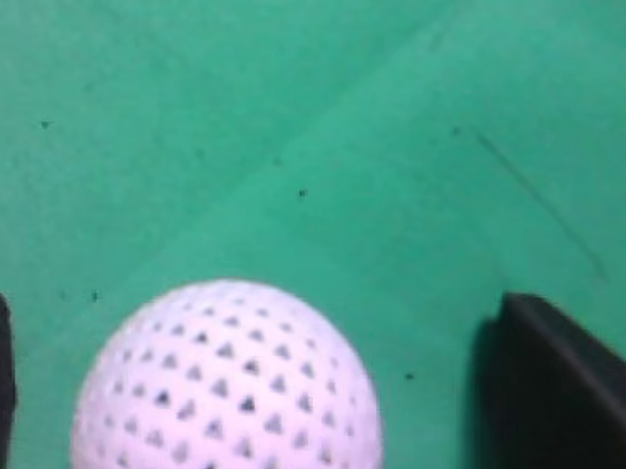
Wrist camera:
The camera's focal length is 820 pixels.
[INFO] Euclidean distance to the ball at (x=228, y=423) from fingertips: 3 centimetres
